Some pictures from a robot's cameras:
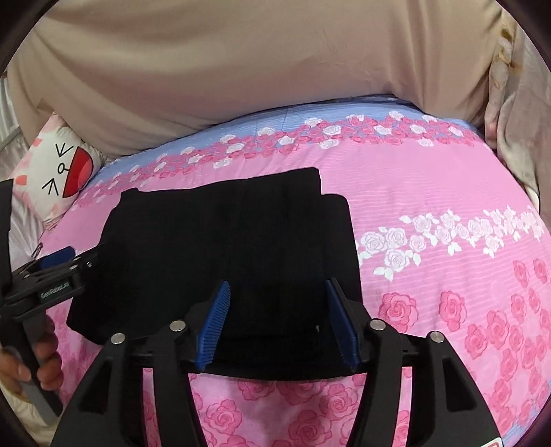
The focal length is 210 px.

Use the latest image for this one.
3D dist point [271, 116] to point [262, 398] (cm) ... 49.8
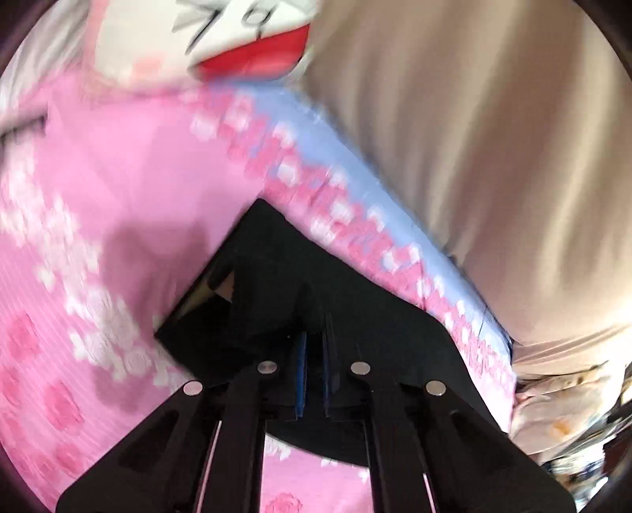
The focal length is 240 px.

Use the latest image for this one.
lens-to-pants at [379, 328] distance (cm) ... 26.1
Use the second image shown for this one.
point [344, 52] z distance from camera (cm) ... 29.9
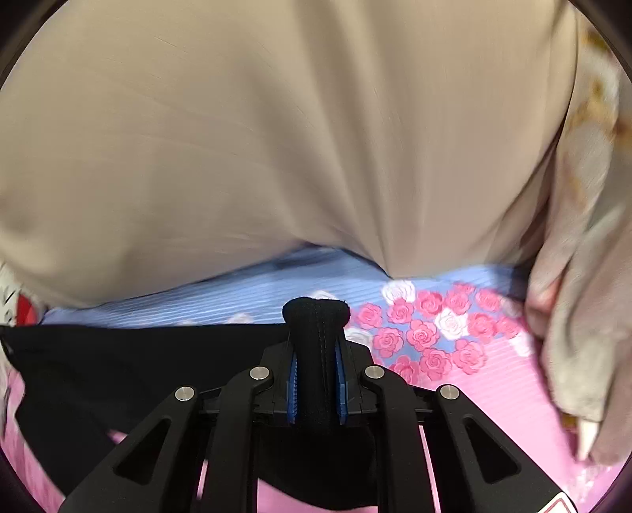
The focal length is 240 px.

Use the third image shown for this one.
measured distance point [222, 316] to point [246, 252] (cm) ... 9.3
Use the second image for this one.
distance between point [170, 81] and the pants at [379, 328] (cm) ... 41.7
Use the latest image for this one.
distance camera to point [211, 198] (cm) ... 19.3
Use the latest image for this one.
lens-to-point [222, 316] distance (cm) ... 28.7
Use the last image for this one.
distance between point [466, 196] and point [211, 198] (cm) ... 23.2
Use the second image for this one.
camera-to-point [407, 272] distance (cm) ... 34.9
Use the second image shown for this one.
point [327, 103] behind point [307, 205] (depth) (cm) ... 11.6
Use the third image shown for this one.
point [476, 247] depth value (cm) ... 24.0
